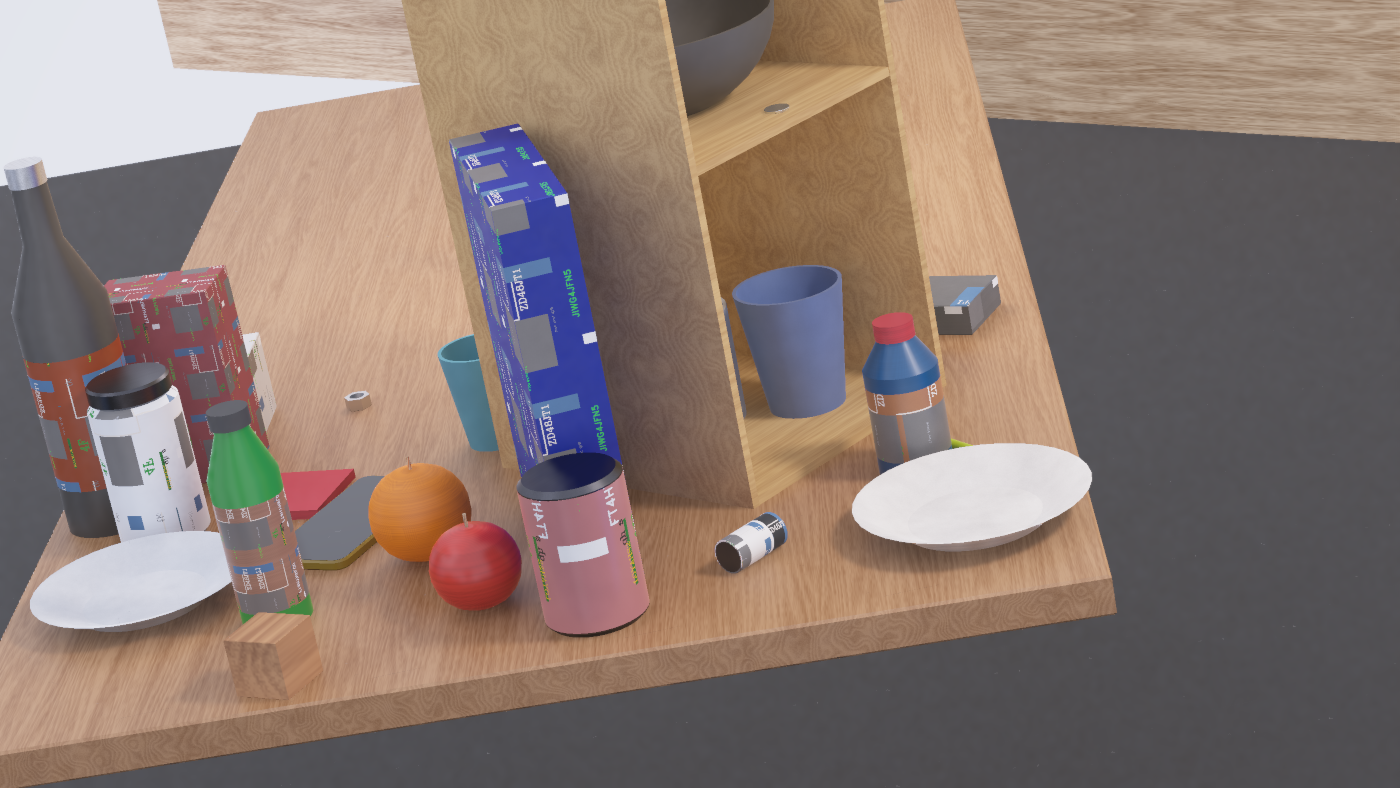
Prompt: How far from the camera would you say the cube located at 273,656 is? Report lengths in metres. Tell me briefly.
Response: Around 2.2 metres.

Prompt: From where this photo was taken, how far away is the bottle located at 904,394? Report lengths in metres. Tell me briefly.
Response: Close to 2.4 metres.

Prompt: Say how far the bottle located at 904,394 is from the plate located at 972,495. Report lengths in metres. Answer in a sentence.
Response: It comes to 0.1 metres.

